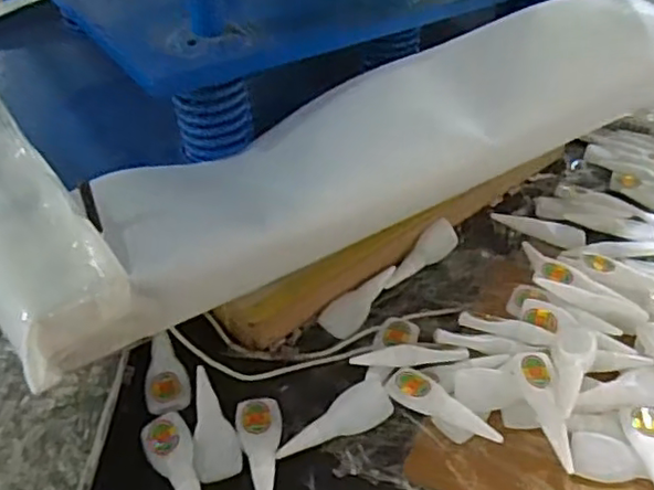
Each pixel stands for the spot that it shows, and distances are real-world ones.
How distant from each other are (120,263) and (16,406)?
0.172 m

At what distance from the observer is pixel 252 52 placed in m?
0.427

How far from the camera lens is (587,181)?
0.696m

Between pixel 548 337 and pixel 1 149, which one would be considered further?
pixel 548 337

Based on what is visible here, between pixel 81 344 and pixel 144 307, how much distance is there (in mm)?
37

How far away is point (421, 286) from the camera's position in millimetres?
590

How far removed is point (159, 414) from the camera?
0.485 meters

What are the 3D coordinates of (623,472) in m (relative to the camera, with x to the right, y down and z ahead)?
(0.189, 0.145, 0.436)

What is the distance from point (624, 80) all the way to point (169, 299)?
0.401m

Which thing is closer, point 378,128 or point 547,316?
point 378,128

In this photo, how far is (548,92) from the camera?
503 millimetres

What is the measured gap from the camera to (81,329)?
359 mm

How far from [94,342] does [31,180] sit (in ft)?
0.336

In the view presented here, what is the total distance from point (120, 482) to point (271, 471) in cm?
9.4

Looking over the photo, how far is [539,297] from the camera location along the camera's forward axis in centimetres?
55.1

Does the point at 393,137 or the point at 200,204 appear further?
the point at 393,137

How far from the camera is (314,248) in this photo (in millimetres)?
440

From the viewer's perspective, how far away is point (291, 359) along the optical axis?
52.9 cm

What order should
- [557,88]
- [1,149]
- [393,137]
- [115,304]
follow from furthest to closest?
1. [557,88]
2. [393,137]
3. [1,149]
4. [115,304]

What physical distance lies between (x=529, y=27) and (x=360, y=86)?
13.5 centimetres

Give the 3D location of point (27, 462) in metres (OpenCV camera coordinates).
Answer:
(-0.189, 0.138, 0.448)

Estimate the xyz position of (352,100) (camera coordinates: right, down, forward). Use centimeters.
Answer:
(1.7, -9.3, 44.9)

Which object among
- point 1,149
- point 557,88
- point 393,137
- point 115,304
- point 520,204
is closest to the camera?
point 115,304
